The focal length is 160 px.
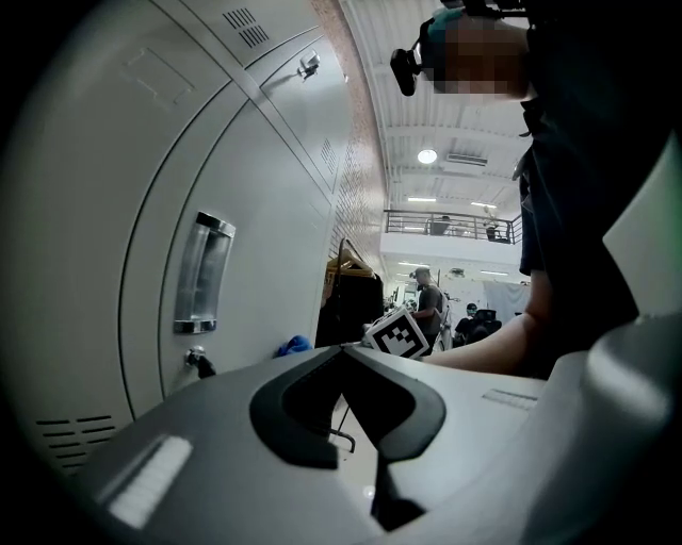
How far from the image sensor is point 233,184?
5.29 inches

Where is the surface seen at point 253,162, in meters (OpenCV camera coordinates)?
(-0.101, -0.124, 0.149)

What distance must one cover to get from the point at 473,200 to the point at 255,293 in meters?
7.267

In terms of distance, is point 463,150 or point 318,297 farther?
point 463,150

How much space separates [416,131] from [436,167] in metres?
1.388

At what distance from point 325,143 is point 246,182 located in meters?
0.246

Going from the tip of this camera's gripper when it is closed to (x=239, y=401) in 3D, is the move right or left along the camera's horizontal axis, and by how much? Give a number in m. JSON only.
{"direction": "left", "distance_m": 0.048}

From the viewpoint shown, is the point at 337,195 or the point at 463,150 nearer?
the point at 337,195

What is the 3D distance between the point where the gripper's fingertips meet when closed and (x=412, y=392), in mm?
60

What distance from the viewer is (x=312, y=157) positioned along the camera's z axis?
10.29 inches

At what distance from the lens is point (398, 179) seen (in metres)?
4.977

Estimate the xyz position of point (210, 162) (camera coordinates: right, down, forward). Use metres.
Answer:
(-0.119, -0.099, 0.105)

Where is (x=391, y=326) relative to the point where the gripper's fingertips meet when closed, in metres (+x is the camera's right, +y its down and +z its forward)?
(0.060, 0.022, 0.095)

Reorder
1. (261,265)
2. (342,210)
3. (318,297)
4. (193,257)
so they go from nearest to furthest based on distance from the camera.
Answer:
(193,257)
(261,265)
(318,297)
(342,210)

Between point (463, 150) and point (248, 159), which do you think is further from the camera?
point (463, 150)

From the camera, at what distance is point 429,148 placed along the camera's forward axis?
3.648 m

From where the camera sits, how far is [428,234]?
491.0 centimetres

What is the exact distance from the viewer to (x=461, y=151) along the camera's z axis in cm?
340.1

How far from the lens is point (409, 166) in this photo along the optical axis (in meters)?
4.384

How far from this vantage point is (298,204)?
0.245m

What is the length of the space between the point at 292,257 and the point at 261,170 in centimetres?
13.0

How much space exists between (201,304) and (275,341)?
130 mm

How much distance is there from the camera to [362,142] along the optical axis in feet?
7.094

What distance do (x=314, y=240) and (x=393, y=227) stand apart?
5.759 metres

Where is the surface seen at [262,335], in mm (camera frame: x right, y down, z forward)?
(-106, 88, 195)

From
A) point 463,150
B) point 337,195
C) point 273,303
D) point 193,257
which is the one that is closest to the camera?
point 193,257

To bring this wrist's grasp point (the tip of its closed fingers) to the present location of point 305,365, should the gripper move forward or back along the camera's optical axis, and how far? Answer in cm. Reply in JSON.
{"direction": "back", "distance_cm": 2.9}
